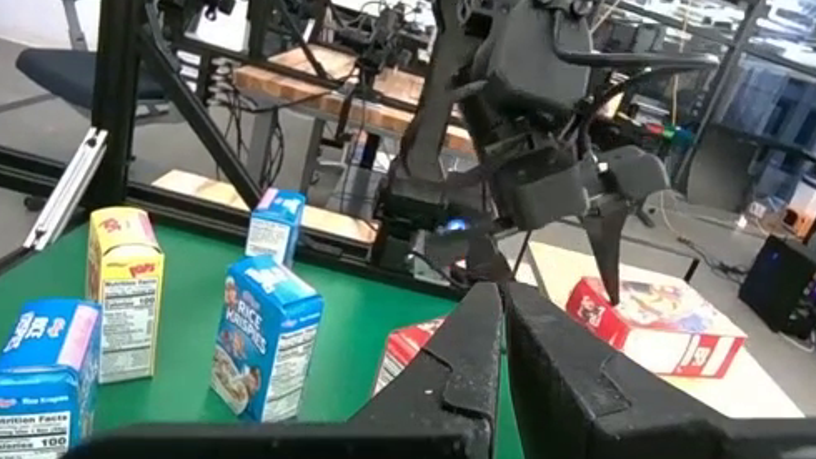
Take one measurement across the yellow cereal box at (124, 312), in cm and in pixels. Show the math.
Actual size ≈ 13.9 cm
Edge pixels: (124, 208), (124, 380)
Apparent size = 380 - 208 = 172 px
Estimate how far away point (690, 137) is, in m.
4.710
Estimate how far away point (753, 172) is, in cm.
489.5
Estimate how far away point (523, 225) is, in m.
0.355
